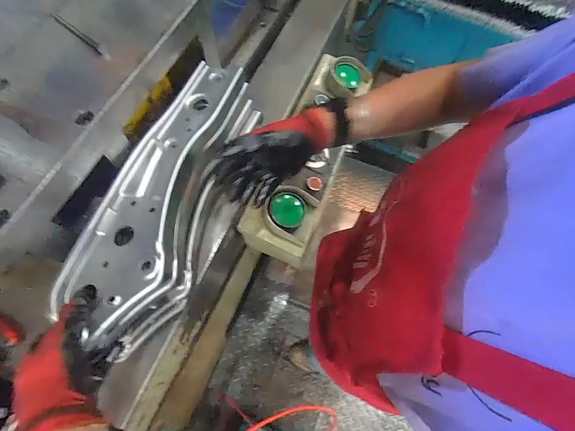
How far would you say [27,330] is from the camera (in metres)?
0.443

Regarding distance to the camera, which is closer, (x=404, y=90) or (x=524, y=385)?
(x=524, y=385)

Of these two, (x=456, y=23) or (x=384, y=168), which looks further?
(x=384, y=168)

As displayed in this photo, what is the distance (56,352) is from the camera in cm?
26.8

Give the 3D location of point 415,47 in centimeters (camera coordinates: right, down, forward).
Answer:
(47.2, -62.0, 108.3)

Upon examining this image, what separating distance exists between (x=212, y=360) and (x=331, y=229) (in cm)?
72.3

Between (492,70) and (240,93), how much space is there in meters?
0.341

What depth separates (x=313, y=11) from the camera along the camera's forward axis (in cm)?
77.4

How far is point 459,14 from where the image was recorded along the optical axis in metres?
1.008

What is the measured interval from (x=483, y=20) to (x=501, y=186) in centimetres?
115.2

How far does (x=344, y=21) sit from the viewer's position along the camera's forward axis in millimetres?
861

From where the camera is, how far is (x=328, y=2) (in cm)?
77.8

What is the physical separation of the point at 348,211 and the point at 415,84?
1.007 meters

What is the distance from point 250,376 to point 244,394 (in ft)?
0.215

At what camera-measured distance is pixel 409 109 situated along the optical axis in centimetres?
38.6

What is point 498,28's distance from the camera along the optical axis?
1009mm

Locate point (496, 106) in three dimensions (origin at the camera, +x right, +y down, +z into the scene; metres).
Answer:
(0.183, -0.095, 0.257)

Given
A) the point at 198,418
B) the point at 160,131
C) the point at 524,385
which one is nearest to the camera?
the point at 524,385

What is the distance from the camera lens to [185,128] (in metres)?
0.430

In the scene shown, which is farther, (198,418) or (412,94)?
(198,418)

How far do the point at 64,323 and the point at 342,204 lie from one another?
4.049ft

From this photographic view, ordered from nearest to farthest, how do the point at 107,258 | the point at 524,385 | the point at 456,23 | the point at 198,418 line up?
the point at 524,385 → the point at 107,258 → the point at 456,23 → the point at 198,418

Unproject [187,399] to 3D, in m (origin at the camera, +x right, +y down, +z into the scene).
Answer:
(-0.361, 0.661, 1.057)
